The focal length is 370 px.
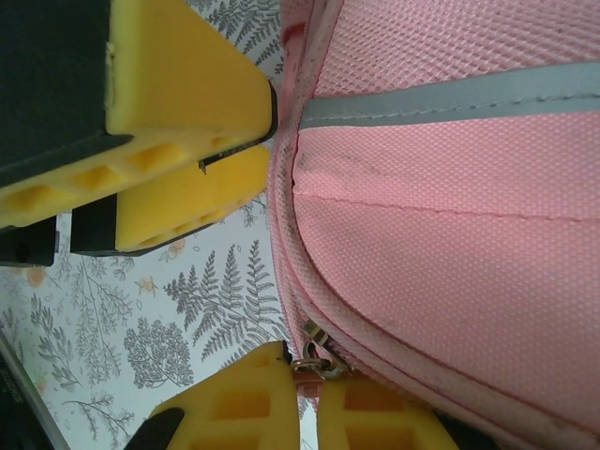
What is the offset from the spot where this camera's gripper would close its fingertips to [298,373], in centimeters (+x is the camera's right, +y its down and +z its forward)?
(-0.2, -0.4, -1.7)

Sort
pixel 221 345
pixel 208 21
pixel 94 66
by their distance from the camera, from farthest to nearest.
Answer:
pixel 208 21, pixel 221 345, pixel 94 66

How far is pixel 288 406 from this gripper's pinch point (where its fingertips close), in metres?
0.030

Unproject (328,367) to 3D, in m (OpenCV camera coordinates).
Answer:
(0.005, 0.030, 0.077)

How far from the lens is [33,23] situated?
0.198 ft

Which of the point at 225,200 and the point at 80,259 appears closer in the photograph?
the point at 225,200

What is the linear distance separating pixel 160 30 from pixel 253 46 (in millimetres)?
246

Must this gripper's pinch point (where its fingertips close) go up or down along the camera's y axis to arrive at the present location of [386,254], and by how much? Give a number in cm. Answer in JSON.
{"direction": "up", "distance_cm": 2.9}

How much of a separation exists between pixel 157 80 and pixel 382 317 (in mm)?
66

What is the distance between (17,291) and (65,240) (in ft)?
0.276

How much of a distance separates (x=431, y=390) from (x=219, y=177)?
0.327 feet

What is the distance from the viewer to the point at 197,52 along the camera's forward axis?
7.0 centimetres

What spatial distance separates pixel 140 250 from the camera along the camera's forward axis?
13.7cm

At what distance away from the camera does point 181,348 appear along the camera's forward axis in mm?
265

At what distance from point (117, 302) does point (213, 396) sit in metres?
0.274

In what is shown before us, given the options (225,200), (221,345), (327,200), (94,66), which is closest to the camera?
(94,66)

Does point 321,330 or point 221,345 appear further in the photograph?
point 221,345

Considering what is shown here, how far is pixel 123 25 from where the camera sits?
0.198 ft

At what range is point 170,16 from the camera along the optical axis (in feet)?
0.219

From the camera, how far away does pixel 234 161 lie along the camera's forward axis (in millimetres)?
136

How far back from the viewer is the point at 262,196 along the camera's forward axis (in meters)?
0.257

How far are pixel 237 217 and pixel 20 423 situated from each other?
273mm

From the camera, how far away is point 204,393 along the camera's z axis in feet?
0.223

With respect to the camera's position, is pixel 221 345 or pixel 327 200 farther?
pixel 221 345

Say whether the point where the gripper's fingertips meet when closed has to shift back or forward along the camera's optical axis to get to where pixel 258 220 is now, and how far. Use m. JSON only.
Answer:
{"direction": "forward", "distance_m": 0.162}

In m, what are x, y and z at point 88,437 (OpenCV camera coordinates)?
(-0.172, 0.170, 0.290)

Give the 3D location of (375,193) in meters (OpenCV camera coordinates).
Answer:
(0.016, -0.007, 0.079)
